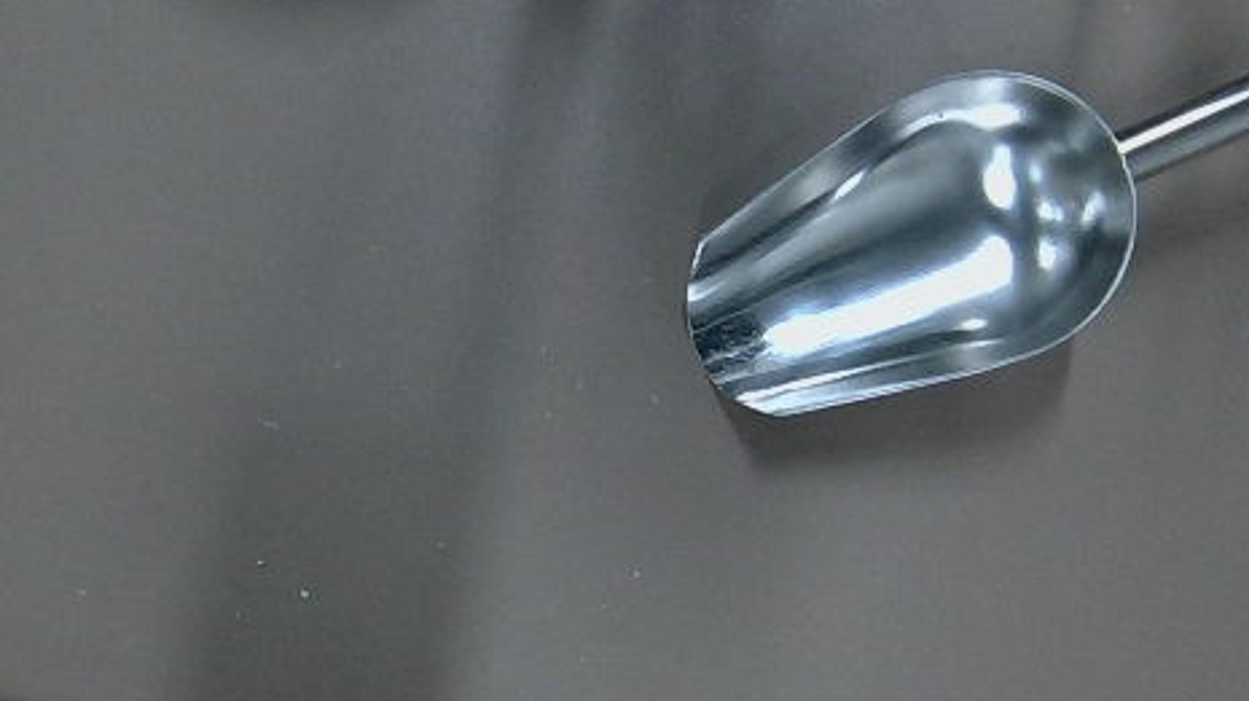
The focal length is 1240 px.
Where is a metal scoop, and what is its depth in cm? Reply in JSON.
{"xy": [949, 240], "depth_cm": 42.2}
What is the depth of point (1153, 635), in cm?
43.4
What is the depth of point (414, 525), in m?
0.44
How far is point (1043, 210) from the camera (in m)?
0.42
